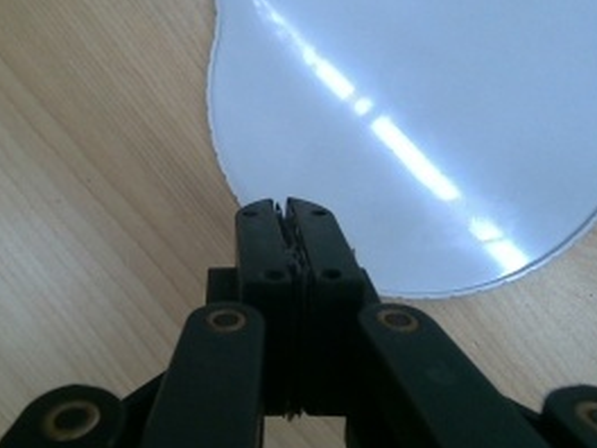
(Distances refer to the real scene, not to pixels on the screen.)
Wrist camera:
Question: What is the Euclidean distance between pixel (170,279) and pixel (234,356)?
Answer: 166 mm.

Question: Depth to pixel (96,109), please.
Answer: 221 mm.

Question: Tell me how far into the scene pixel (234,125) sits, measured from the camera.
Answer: 206 mm.

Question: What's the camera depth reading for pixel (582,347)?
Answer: 214 mm.

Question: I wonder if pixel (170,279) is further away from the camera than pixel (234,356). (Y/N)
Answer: Y.

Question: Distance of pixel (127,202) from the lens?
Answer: 222 mm.

